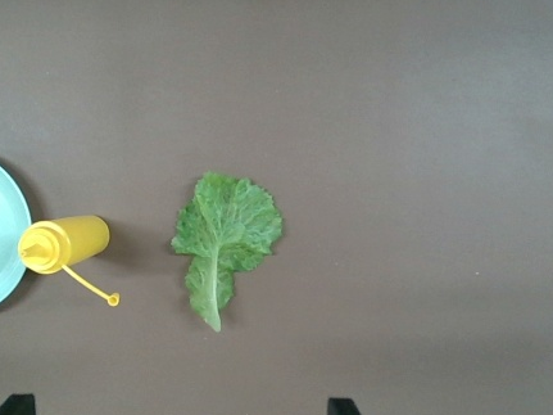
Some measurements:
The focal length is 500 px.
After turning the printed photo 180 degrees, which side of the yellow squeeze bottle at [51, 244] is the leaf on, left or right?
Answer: left
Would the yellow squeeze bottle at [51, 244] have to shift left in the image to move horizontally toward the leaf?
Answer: no
